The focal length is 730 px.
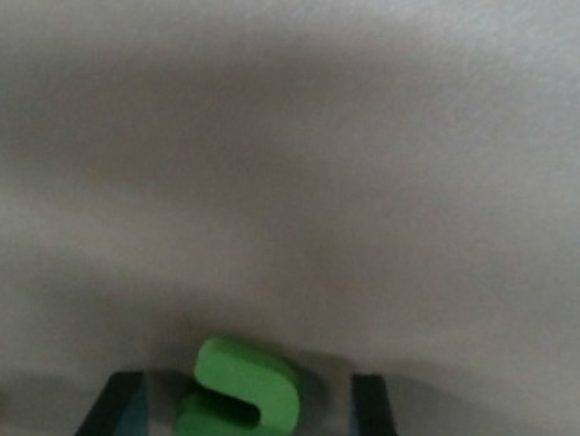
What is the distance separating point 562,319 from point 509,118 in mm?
45

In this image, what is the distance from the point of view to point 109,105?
14.7cm

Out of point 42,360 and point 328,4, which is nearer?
point 328,4

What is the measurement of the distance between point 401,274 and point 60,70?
0.270 feet

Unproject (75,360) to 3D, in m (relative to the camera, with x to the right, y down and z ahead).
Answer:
(-0.047, 0.031, 0.162)

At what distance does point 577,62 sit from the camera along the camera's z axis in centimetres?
14.2

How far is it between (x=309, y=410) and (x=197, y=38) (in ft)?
0.28

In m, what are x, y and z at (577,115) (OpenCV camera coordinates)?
(0.059, -0.021, 0.145)

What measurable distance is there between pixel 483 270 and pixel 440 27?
0.05 metres

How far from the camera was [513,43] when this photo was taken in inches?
5.58

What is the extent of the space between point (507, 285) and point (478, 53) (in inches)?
1.95

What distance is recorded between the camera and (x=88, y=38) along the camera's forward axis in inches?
5.66

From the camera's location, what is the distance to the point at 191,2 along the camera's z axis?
14.1 cm

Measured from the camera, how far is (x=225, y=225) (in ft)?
0.50

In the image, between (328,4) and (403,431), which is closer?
(328,4)

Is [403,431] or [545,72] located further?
[403,431]

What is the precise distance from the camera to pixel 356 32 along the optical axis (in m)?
0.14

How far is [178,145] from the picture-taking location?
14.9cm

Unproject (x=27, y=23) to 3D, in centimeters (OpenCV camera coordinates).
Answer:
(-5.3, -3.9, 14.3)

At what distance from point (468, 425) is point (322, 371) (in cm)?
3.5

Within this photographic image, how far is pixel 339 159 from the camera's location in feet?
0.49
